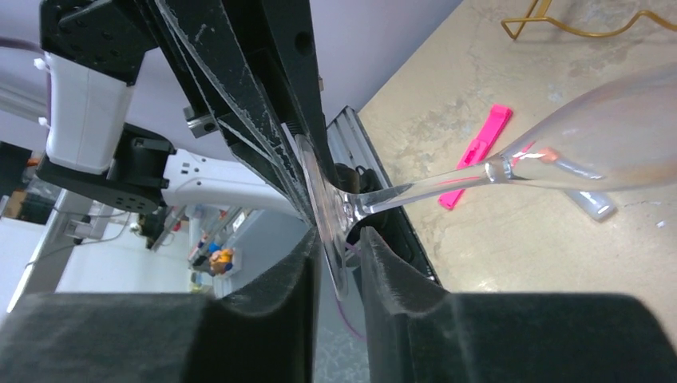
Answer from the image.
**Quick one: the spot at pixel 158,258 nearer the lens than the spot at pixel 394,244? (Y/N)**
N.

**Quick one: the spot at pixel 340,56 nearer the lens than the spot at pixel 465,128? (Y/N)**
N.

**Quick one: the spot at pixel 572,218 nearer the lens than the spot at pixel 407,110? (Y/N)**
Y.

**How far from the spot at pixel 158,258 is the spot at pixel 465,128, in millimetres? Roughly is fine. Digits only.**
2812

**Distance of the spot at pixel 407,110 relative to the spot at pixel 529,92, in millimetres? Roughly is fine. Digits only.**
211

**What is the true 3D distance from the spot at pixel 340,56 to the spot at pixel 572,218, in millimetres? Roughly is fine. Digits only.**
490

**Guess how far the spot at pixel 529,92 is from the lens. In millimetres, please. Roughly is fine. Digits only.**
466

